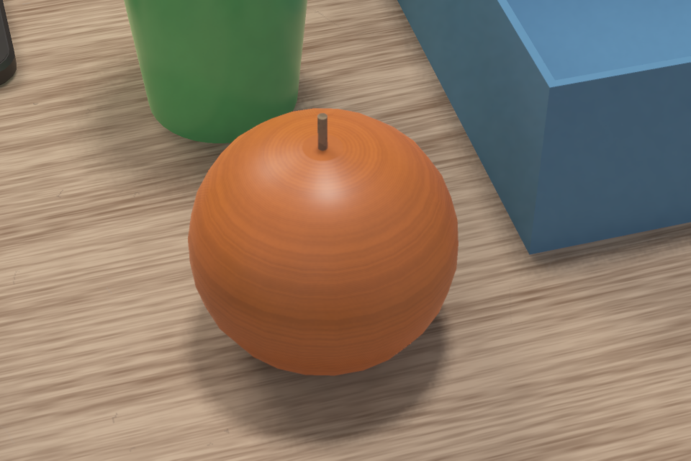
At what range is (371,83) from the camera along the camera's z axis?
0.51 m

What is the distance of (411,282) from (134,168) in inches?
5.13

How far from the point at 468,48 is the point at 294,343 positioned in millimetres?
131

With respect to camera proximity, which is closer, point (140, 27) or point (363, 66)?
point (140, 27)

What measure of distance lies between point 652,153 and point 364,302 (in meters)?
0.11

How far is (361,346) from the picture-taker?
0.39 meters

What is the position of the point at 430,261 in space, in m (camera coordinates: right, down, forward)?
(0.021, 0.008, 0.387)

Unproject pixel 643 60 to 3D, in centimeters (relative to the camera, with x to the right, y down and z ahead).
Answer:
(10.0, -5.7, 51.5)

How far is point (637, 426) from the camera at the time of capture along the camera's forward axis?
40.7 cm

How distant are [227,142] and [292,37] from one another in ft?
0.13

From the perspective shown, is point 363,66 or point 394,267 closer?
point 394,267

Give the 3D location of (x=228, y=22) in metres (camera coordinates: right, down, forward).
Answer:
(-0.034, -0.061, 0.450)

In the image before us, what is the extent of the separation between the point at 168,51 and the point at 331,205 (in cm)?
11.0

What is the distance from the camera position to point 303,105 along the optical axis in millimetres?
502

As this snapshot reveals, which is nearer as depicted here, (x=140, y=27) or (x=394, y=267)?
(x=394, y=267)

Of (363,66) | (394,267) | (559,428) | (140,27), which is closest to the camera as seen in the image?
(394,267)

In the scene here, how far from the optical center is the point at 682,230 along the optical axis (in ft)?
1.51

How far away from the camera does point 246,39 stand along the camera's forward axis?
1.500 feet

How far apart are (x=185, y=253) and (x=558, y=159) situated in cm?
11.2

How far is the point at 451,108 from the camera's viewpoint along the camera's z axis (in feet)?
1.64

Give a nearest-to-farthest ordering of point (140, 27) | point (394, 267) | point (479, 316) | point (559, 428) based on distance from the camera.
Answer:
point (394, 267) < point (559, 428) < point (479, 316) < point (140, 27)

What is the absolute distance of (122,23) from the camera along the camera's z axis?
1.750 feet

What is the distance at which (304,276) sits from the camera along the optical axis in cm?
37.5
